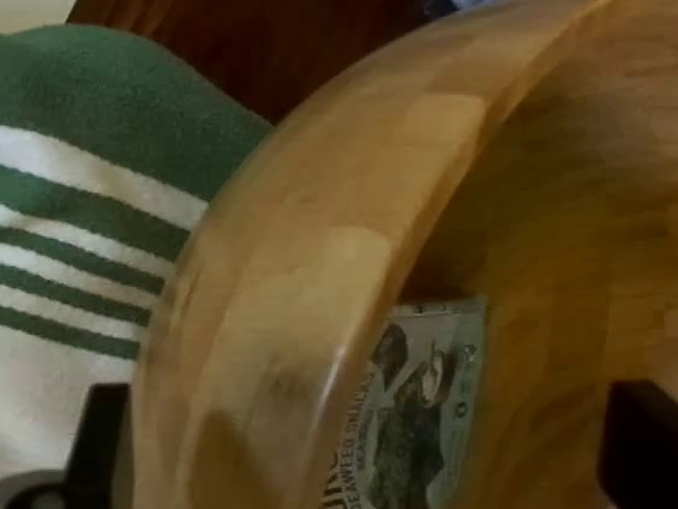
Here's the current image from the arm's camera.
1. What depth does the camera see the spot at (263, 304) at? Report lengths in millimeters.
Looks like 173 mm.
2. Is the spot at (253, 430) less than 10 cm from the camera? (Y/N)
N
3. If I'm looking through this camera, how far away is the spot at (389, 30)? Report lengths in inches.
About 13.8 in.
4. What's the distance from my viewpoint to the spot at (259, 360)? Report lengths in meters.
Estimated at 0.168 m.
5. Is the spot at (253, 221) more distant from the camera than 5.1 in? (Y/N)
Y
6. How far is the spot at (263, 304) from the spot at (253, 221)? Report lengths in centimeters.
I get 2.4 cm.
